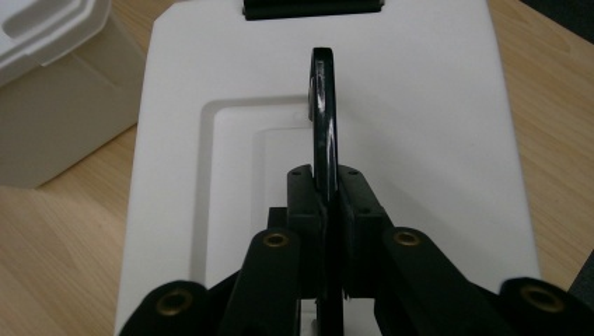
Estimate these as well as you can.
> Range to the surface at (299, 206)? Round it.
8cm.
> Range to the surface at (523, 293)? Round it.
6cm.
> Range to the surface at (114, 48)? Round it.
20cm.
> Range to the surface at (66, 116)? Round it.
22cm.
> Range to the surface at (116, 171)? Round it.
28cm.
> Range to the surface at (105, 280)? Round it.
26cm.
